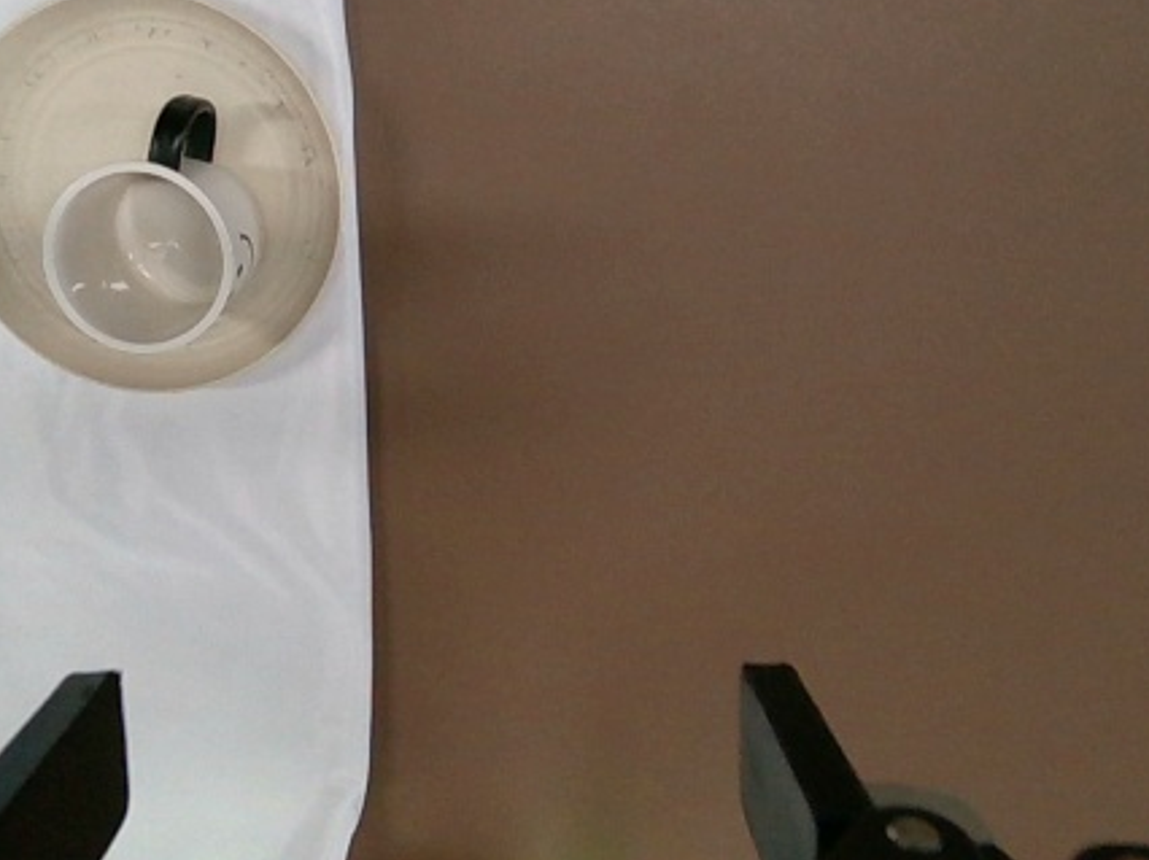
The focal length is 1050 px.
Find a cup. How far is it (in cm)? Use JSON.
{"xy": [152, 246], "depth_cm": 59.8}
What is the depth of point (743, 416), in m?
0.62
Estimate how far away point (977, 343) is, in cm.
60.7
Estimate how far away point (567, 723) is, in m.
0.67
